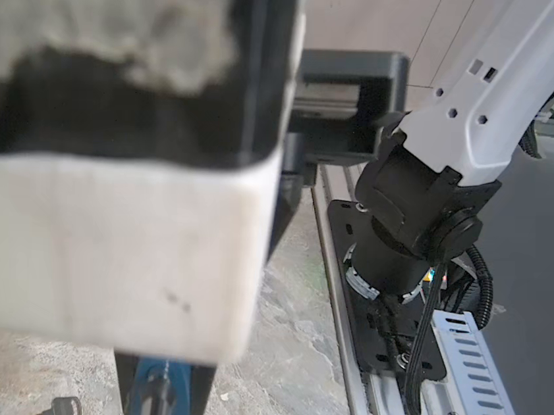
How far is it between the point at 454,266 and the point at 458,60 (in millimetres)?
247

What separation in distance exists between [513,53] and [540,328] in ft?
0.917

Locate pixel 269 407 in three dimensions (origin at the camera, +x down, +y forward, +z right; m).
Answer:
(0.154, 0.378, -0.010)

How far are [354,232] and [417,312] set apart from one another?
0.314 feet

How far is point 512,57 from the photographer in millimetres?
341

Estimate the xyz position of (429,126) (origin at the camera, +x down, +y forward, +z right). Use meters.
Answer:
(-0.055, 0.377, 0.102)

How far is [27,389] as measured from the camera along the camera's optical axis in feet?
1.044

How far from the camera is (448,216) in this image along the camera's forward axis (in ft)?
1.303

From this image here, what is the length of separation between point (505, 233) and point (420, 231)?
0.243 metres

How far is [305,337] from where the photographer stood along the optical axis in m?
0.435

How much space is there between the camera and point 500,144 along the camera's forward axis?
0.372m

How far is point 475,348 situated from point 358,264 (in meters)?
0.119

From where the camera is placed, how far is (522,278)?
0.558 meters

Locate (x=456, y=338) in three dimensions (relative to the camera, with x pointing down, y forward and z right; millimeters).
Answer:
(113, 476, 152)

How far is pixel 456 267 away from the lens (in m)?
0.548

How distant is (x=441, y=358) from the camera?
0.448 metres

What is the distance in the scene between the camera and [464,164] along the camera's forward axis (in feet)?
1.219

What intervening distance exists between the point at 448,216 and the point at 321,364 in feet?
0.504
